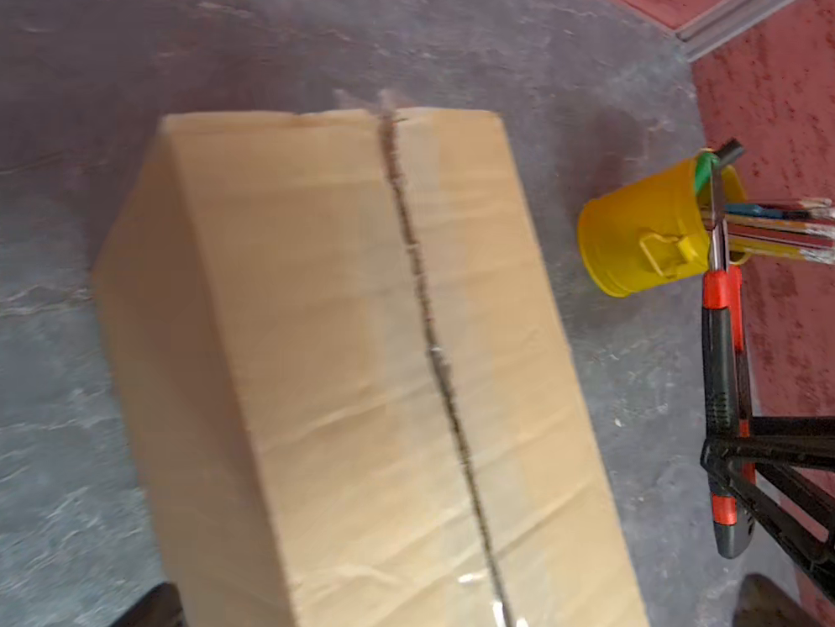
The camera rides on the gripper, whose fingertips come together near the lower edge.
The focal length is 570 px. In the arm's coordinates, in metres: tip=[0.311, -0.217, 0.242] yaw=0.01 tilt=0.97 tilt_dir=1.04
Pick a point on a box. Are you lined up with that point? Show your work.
Box: pixel (357, 418)
Spot straight below the gripper: (285, 570)
Gap right in the picture ≈ 0.017 m
Gap up in the picture ≈ 0.038 m
Picture right, in the arm's axes = (cos(yaw), sin(yaw)) = (cos(0.01), sin(0.01)) = (1.000, 0.010)
Picture up, in the arm's axes = (-sin(yaw), cos(yaw)) = (-0.010, 1.000)
Move = gap right × picture right + gap up × picture up = 0.017 × (1.000, 0.010) + 0.038 × (-0.010, 1.000) = (0.017, 0.038) m
New position = tip + move = (0.311, -0.217) + (0.017, 0.038) = (0.328, -0.179) m
Distance to move = √(0.017² + 0.038²) = 0.042 m
Lined up (within 0.02 m)? 0.042 ≥ 0.02, so no
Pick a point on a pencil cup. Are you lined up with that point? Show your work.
Pencil cup: pixel (643, 233)
Spot straight below the gripper: (285, 570)
Gap right in the picture ≈ 0.320 m
Gap up in the picture ≈ 0.205 m
Picture right, in the arm's axes = (cos(yaw), sin(yaw)) = (cos(0.01), sin(0.01)) = (1.000, 0.010)
Picture up, in the arm's axes = (-sin(yaw), cos(yaw)) = (-0.010, 1.000)
Move = gap right × picture right + gap up × picture up = 0.320 × (1.000, 0.010) + 0.205 × (-0.010, 1.000) = (0.318, 0.208) m
New position = tip + move = (0.311, -0.217) + (0.318, 0.208) = (0.629, -0.009) m
Distance to move = √(0.318² + 0.208²) = 0.380 m
Lined up (within 0.02 m)? 0.380 ≥ 0.02, so no
